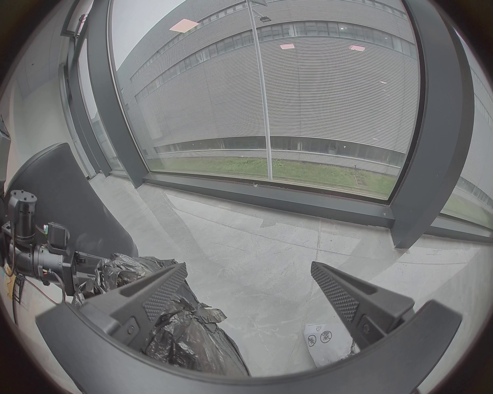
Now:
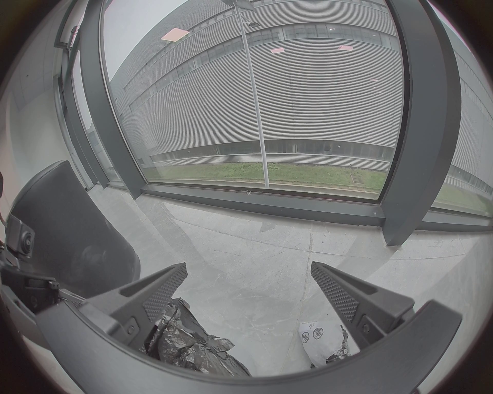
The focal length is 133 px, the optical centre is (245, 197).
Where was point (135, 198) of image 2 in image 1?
[136, 187]
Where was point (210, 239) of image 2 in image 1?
[213, 232]
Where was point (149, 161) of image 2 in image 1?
[153, 152]
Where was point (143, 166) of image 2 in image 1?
[147, 157]
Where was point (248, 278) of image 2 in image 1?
[252, 275]
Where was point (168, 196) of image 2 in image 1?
[170, 186]
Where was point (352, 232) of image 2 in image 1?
[361, 232]
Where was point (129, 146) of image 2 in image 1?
[133, 133]
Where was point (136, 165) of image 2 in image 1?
[140, 153]
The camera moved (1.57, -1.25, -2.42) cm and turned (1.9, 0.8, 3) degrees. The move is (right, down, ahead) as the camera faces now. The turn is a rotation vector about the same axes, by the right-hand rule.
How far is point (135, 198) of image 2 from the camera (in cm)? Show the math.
Same point in image 1: (136, 187)
Lens distortion: too large to triangulate
Depth: about 85.2 cm
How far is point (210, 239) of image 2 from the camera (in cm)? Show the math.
Same point in image 1: (213, 232)
Lens distortion: small
With the camera's turn undone = (213, 232) rotated by (-1.9, -0.8, -3) degrees = (213, 239)
Disparity in x = 213 - 210 = 3 px, too small to triangulate
Depth: about 45.8 cm
